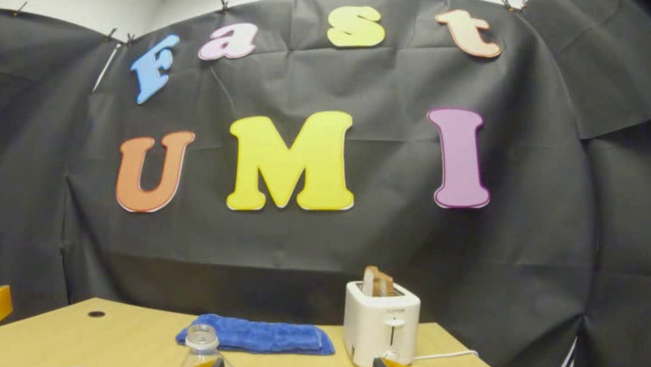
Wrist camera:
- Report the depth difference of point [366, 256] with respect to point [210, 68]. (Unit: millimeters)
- approximately -290 mm
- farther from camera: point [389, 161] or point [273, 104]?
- point [273, 104]
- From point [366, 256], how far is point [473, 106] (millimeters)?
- approximately 567 mm
